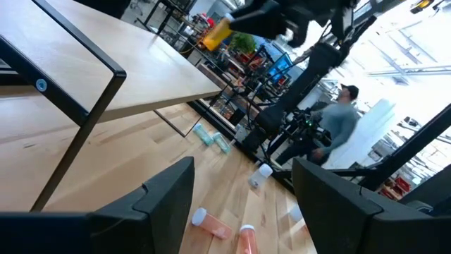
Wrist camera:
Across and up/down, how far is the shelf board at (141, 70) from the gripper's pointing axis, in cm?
Shift 10.7 centimeters to the left and 2.9 centimeters up.
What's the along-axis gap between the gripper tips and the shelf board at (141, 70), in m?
It's 0.167 meters.
